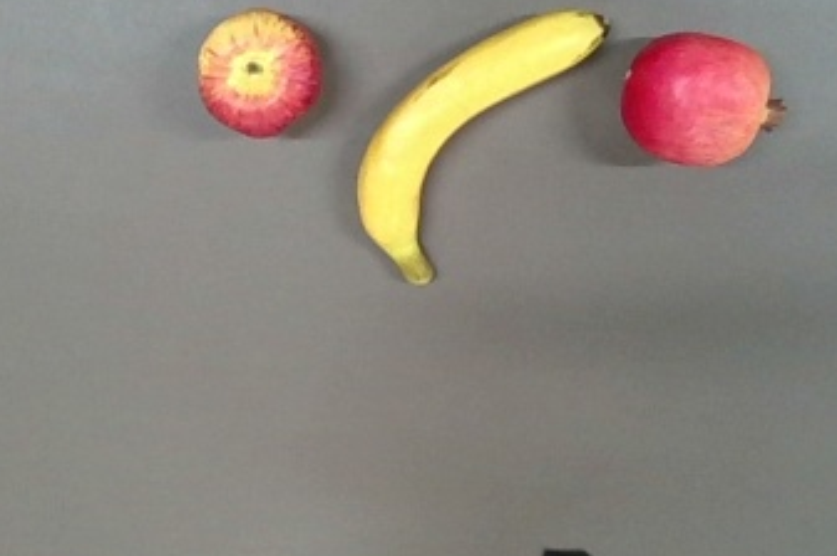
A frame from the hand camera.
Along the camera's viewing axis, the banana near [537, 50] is 54.7 cm out.
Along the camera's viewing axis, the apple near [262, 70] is 53.4 cm out.
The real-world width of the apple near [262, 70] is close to 6.8 cm.
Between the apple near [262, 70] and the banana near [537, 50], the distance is 15.7 cm.
